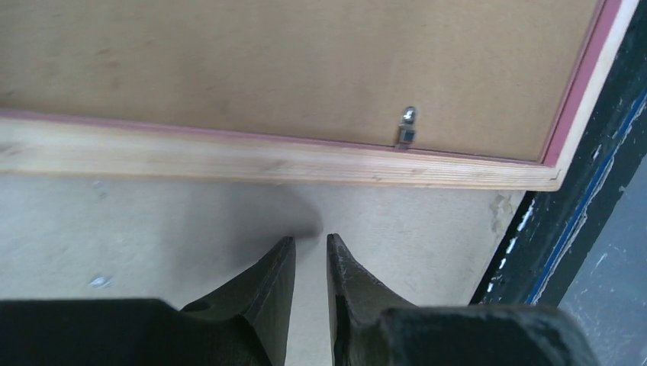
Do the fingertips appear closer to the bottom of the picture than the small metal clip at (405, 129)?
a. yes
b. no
a

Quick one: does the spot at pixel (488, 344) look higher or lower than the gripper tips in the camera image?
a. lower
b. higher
a

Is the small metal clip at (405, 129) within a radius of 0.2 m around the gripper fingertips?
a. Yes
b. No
a

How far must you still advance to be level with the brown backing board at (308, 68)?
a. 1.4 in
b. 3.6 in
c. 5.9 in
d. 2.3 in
a

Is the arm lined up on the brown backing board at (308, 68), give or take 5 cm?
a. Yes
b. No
b

